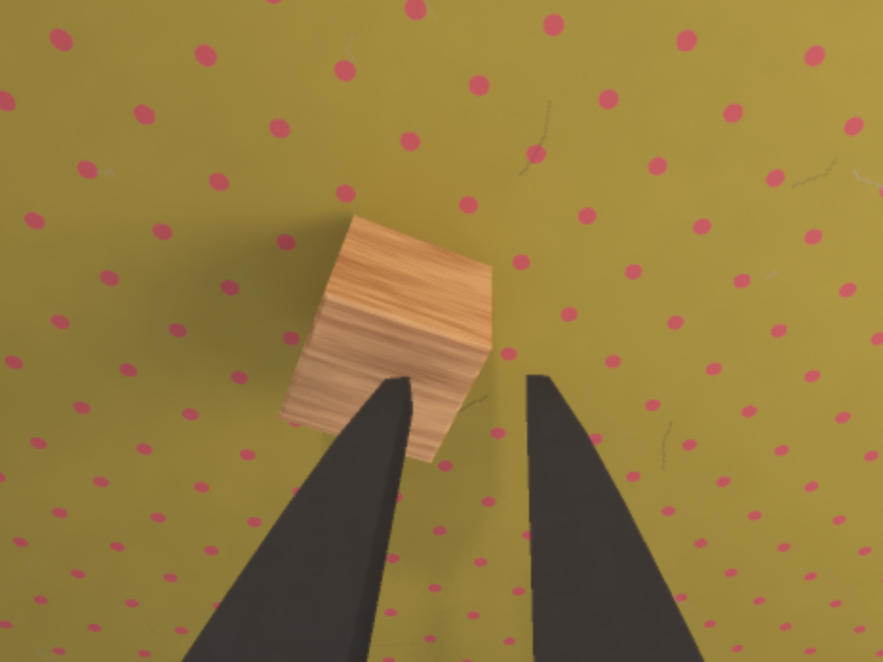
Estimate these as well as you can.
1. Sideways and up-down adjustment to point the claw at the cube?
Left 0.017m, then up 0.005m
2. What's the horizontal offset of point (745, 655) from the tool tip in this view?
Right 0.101m
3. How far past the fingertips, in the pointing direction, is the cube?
0.015m
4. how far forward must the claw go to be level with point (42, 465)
0.052m
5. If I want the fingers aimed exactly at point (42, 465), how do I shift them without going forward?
Left 0.137m, then down 0.068m
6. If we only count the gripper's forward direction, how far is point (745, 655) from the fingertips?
0.061m
